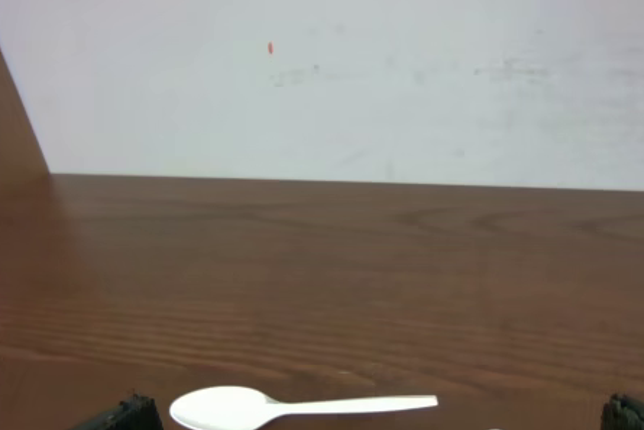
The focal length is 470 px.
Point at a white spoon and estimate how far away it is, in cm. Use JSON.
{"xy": [225, 411], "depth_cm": 29.5}
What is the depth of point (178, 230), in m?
0.519
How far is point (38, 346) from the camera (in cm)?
36.0
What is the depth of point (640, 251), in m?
0.469
